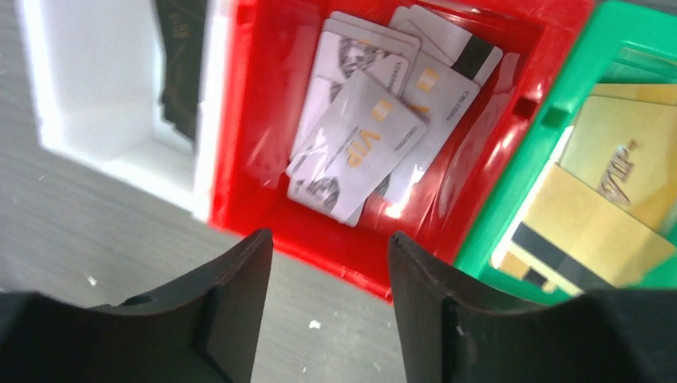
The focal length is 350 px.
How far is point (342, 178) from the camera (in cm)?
22.4
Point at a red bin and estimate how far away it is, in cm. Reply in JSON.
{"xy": [532, 28], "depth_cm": 11.6}
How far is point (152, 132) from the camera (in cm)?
26.7
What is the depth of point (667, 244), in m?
0.176
